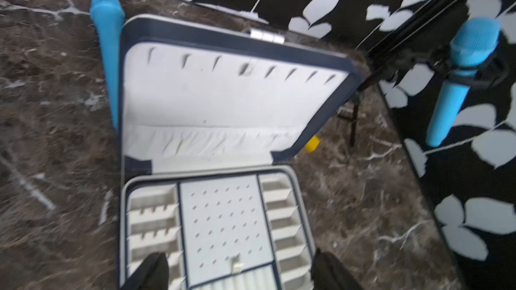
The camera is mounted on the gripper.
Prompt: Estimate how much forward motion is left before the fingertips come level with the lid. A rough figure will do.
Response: About 7 inches

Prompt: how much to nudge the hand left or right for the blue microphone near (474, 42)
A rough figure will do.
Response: Right: 13 inches

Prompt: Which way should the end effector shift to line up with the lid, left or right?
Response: Left

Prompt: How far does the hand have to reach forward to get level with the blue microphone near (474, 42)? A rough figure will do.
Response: About 11 inches

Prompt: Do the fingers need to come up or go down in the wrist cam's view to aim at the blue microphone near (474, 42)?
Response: Up

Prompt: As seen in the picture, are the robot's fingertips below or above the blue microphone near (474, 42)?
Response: Below

